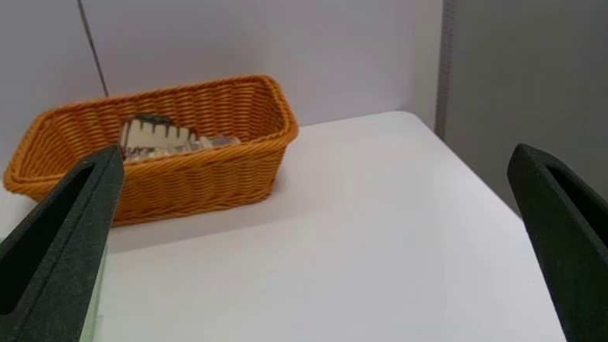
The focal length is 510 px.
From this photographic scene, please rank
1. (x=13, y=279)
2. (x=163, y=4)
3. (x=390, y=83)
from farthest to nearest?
1. (x=390, y=83)
2. (x=163, y=4)
3. (x=13, y=279)

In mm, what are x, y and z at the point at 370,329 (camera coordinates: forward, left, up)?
(391, -51, -123)

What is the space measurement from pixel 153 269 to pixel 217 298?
3.10 inches

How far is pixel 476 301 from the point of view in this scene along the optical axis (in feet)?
1.343

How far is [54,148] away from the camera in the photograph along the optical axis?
570 millimetres

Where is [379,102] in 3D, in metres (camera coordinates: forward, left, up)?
(0.719, -0.104, 0.096)

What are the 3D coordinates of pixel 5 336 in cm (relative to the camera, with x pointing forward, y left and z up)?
(6.5, 4.1, -2.3)

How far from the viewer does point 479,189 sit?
0.540 metres

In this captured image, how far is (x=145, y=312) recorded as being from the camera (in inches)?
16.44

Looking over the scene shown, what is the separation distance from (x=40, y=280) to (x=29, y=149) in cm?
51.1

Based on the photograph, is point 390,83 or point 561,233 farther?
point 390,83

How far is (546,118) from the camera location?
32.05 inches

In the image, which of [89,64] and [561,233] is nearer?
[561,233]

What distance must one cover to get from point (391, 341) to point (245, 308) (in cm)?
12.0

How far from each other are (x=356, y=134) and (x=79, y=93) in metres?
0.353

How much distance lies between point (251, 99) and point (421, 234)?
0.920 feet

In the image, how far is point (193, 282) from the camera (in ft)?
1.460

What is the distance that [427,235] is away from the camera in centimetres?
48.3

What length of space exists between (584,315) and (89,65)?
61.0cm

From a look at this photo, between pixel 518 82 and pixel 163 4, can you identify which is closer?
pixel 163 4

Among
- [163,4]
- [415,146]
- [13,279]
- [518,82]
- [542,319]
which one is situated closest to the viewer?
[13,279]

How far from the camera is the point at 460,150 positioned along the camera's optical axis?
88.2 centimetres

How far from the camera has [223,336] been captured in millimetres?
391
